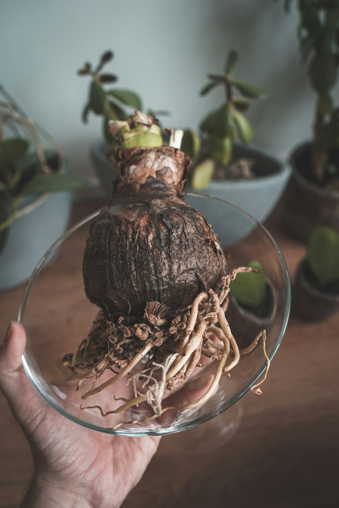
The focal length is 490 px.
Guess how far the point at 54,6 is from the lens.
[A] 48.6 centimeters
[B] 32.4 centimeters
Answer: A
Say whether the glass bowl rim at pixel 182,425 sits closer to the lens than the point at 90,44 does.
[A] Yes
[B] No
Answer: A
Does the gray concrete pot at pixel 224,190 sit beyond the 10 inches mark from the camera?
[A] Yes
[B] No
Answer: A
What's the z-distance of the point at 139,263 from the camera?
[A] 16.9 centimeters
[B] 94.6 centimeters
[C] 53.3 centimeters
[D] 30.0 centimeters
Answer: D
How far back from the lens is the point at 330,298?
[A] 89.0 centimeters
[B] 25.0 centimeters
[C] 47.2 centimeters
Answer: C
